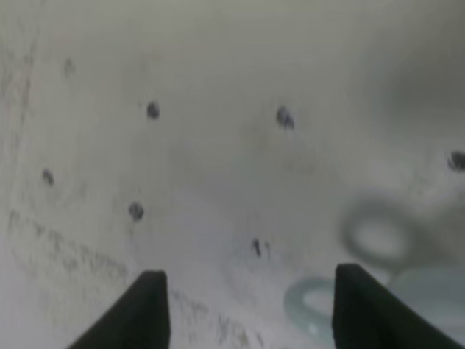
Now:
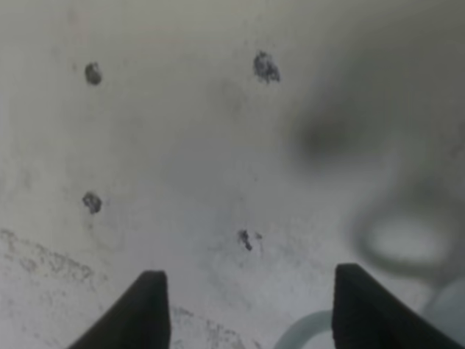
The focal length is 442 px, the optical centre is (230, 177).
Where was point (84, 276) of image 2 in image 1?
[119, 275]
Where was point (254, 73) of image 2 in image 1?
[276, 122]
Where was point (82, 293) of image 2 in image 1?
[114, 289]
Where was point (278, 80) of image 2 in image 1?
[293, 128]
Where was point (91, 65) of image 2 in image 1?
[153, 104]
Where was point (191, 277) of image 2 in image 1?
[210, 277]
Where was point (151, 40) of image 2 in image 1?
[201, 92]
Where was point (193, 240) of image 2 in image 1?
[215, 246]
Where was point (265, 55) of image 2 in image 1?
[285, 109]
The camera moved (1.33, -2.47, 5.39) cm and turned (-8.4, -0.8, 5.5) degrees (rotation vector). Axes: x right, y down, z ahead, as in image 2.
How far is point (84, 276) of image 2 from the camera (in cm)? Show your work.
Match in image 1: (119, 275)
Lens distortion: small
With the camera's turn undone = (119, 275) rotated by (8.4, 0.8, -5.5) degrees = (135, 218)
Shift in y = 218 - 276 = -58 px
Pixels from centre = 218 - 177 = 41 px
Depth = (focal length · move down - pixels from centre · move ahead) / shift = (442 · (-2.47) - 41 · 5.39) / (-58) = (-1091.74 - 220.99) / (-58) = -1312.73 / (-58) = 22.6 cm
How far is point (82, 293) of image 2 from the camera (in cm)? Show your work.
Match in image 1: (114, 289)
Lens distortion: small
With the camera's turn undone = (114, 289) rotated by (8.4, 0.8, -5.5) degrees = (131, 232)
Shift in y = 232 - 293 = -61 px
Pixels from centre = 232 - 177 = 55 px
Depth = (focal length · move down - pixels from centre · move ahead) / shift = (442 · (-2.47) - 55 · 5.39) / (-61) = (-1091.74 - 296.45) / (-61) = -1388.19 / (-61) = 22.8 cm
